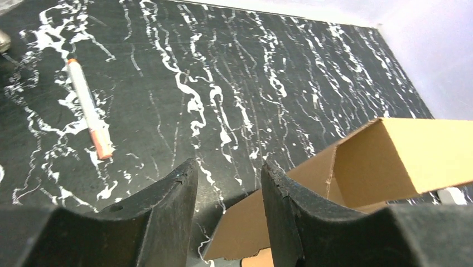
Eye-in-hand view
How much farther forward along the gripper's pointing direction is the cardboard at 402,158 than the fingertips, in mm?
~15 mm.

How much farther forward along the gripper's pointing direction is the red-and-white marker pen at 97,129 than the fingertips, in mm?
~84 mm.

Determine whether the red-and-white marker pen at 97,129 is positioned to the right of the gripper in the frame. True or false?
False.

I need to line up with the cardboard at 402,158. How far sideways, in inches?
4.9 in right.

